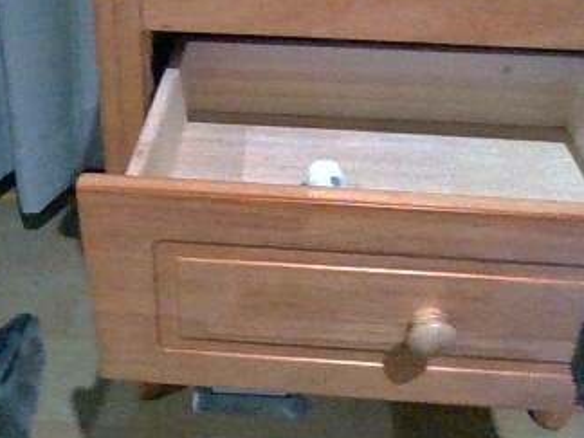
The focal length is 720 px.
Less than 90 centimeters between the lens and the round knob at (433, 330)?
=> Yes
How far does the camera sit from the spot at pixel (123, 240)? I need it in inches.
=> 14.7 inches
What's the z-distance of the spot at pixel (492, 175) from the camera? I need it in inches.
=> 22.5 inches
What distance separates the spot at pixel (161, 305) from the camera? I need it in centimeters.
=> 39.7 centimeters
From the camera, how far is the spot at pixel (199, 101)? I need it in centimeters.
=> 62.8 centimeters
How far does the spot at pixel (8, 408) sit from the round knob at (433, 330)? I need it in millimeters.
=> 324 millimeters
